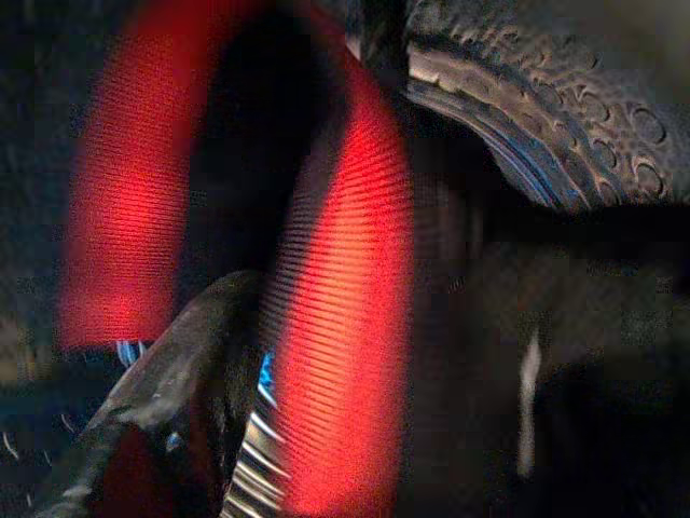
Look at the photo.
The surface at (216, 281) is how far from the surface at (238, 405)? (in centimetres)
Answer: 2.4
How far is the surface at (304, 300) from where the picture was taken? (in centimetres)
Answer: 6.4
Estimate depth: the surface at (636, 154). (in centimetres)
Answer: 32.5
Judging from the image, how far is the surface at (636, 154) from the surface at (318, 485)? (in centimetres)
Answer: 36.1
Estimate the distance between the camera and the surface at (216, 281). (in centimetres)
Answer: 8.1
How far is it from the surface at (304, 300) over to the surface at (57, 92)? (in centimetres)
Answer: 5.3
